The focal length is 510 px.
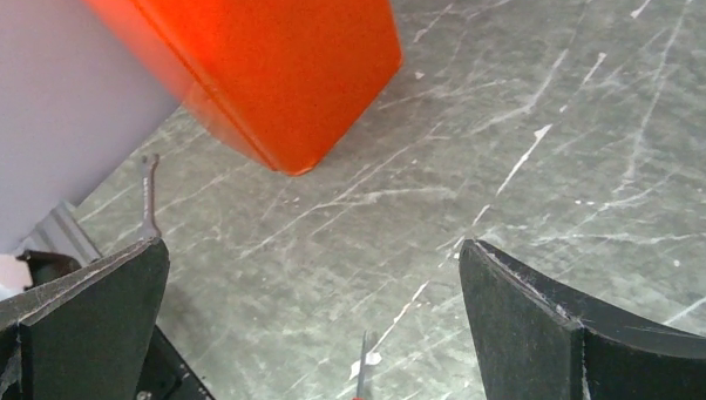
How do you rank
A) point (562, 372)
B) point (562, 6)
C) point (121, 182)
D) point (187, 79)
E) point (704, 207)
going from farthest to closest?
point (121, 182) → point (562, 6) → point (187, 79) → point (704, 207) → point (562, 372)

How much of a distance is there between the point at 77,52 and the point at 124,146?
157 millimetres

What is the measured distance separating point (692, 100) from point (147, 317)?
54.8cm

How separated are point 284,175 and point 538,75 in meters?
0.320

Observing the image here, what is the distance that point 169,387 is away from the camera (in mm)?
513

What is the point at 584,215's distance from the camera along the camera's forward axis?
1.563ft

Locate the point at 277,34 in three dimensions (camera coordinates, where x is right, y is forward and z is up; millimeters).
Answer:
(-74, 486, 160)

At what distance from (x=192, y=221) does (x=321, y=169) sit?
0.180 m

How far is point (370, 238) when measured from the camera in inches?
21.21

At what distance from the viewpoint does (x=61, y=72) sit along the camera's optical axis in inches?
25.93

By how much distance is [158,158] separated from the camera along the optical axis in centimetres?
73.2

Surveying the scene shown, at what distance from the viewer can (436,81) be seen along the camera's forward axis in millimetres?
629

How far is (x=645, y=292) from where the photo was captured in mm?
424

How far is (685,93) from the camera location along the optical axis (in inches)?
20.04

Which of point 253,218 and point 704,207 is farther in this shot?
point 253,218

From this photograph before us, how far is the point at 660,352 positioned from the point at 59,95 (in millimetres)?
765

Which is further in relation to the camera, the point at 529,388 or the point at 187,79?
the point at 187,79

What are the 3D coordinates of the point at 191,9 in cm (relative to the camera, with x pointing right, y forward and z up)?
(-13.5, 41.3, 15.8)

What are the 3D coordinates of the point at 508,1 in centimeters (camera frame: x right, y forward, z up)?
(20.2, 66.4, 25.9)

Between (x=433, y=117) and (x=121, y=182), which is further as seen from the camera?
(x=121, y=182)

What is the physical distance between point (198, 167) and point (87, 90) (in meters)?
0.194

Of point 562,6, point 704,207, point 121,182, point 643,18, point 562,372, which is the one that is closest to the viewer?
point 562,372

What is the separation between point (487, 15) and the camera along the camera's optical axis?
663mm
